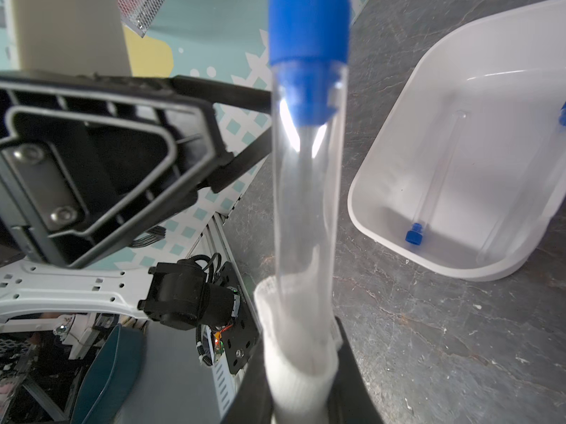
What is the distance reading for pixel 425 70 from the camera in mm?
272

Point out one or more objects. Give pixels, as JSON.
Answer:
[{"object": "white cloth", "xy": [292, 352]}]

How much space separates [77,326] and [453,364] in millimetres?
1403

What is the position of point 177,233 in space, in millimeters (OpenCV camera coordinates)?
(-292, 55, 687)

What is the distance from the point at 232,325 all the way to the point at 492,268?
386 millimetres

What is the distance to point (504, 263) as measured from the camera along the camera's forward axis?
153 mm

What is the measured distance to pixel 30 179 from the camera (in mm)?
92

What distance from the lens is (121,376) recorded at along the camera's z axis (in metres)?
0.60

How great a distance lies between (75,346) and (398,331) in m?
1.37

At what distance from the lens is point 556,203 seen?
0.473 feet

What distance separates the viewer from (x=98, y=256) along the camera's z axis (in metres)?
0.10

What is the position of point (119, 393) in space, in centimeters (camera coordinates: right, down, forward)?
(-38.6, 40.1, 59.9)

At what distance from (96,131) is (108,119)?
16mm

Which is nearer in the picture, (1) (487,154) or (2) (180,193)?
(2) (180,193)

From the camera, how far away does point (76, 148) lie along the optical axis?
0.307 feet

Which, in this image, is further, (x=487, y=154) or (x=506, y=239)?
(x=487, y=154)

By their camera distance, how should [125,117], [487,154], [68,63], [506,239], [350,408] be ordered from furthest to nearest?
[487,154], [506,239], [68,63], [125,117], [350,408]

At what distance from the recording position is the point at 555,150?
0.20 metres
